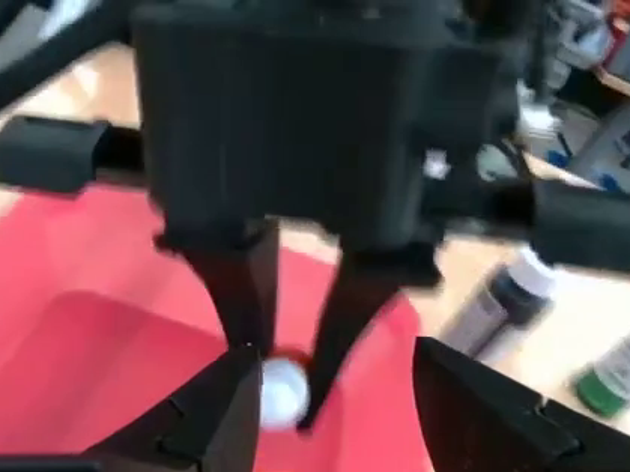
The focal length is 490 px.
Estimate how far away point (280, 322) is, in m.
0.27
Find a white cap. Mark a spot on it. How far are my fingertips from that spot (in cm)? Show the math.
Where the fingertips would meet: pixel (337, 356), depth ~ 10.9 cm
White cap: pixel (283, 400), depth ~ 13.6 cm
Forward = object depth - fingertip depth = 13.6 - 10.9 = 2.7 cm
Right of the fingertips ~ -1.2 cm
Down from the fingertips ~ 1.7 cm
Total distance = sqrt(forward**2 + right**2 + down**2) = sqrt(2.7**2 + (-1.2)**2 + 1.7**2) = 3.4 cm
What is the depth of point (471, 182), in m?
0.13
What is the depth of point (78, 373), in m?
0.23
